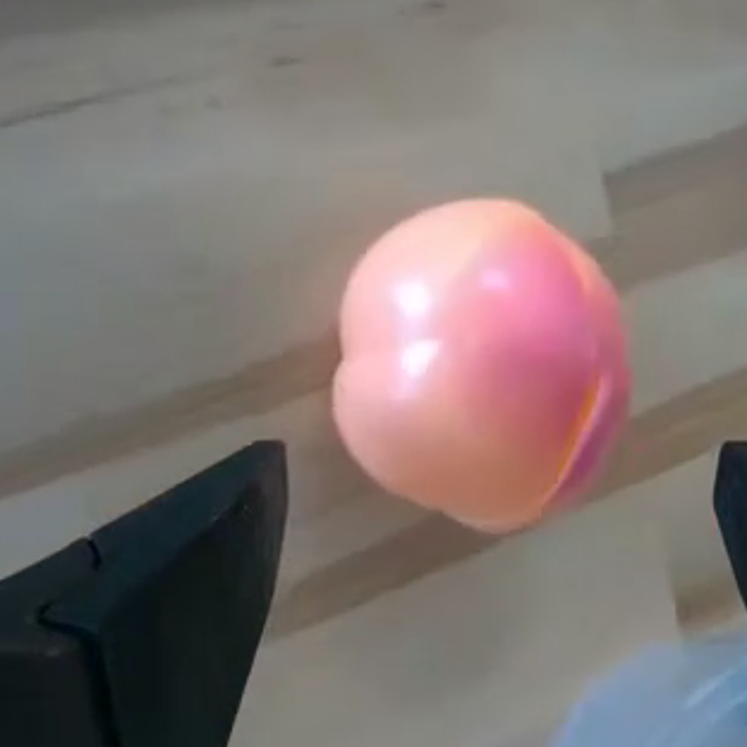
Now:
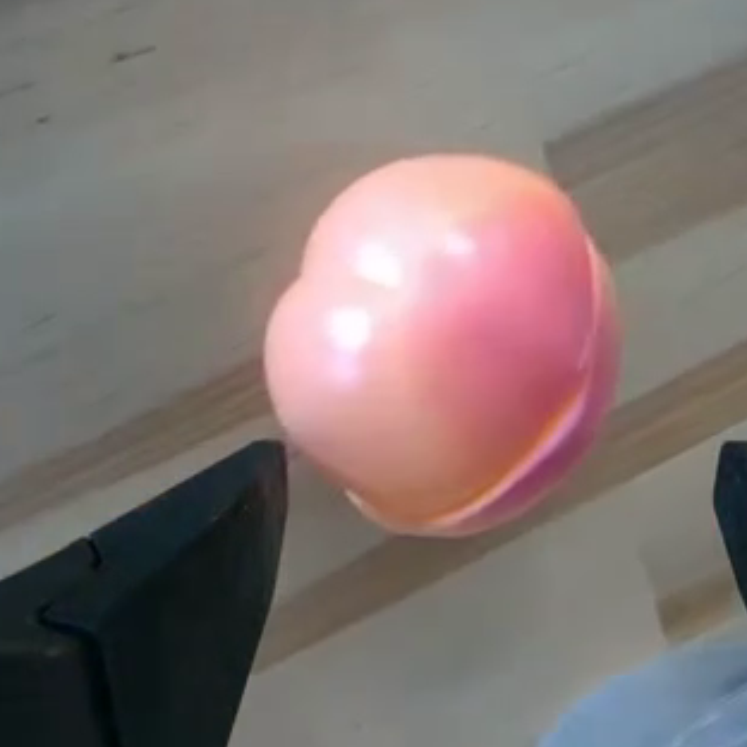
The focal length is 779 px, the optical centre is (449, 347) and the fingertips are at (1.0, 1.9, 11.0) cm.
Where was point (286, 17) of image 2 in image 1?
[410, 48]
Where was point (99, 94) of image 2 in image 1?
[251, 92]
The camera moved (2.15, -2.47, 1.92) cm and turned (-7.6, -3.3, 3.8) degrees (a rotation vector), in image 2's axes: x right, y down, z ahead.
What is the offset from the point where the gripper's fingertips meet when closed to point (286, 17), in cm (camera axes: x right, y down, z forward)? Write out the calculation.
Match in image 1: (410, 48)
Lens distortion: small
Corrected for the turn = (410, 48) rotated by (7.6, 3.3, -3.8) degrees = (429, -75)
Disparity in x = 429 - 286 = 143 px
Pixels from centre = 429 - 449 = -20 px
Depth = (focal length * move right - pixels from centre * move ahead) / disparity = (779 * 2.15 - (-20) * 1.92) / 143 = (1674.85 - (-38.4)) / 143 = 1713.25 / 143 = 12.0 cm
Right of the camera = (x - centre x) * depth / focal length = (286 - 449) * 12.0 / 779 = -2.5 cm
Down from the camera = (y - centre y) * depth / focal length = (17 - 347) * 12.0 / 779 = -5.1 cm
From the fingertips = (right, down, depth) - fingertips = (-2.5, -5.1, 12.0) - (1.0, 1.9, 11.0) = (-3.5, -7.0, 1.0) cm
Would closing now pinch that exact spot? no
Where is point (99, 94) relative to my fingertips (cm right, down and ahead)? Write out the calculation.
Match in image 1: (251, 92)
Lens distortion: small
Corrected for the turn = (251, 92) rotated by (7.6, 3.3, -3.8) degrees = (268, -11)
Disparity in x = 268 - 99 = 169 px
Pixels from centre = 268 - 449 = -181 px
Depth = (focal length * move right - pixels from centre * move ahead) / disparity = (779 * 2.15 - (-181) * 1.92) / 169 = (1674.85 - (-347.52)) / 169 = 2022.37 / 169 = 12.0 cm
Right of the camera = (x - centre x) * depth / focal length = (99 - 449) * 12.0 / 779 = -5.4 cm
Down from the camera = (y - centre y) * depth / focal length = (94 - 347) * 12.0 / 779 = -3.9 cm
From the fingertips = (right, down, depth) - fingertips = (-5.4, -3.9, 12.0) - (1.0, 1.9, 11.0) = (-6.4, -5.8, 1.0) cm
Would closing now pinch that exact spot? no
